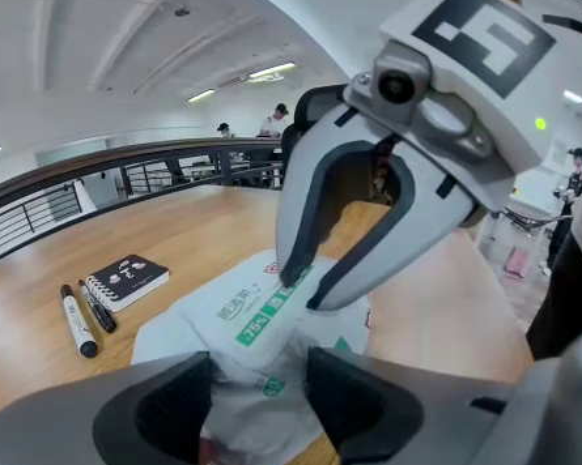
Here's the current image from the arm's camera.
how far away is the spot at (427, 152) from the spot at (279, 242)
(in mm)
94 millimeters
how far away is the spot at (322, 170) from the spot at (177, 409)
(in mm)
133 millimeters
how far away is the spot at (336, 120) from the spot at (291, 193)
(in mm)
53 millimeters
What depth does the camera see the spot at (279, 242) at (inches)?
4.5 inches
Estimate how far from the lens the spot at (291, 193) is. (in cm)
11.7 centimeters
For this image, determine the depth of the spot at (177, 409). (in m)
0.048 meters
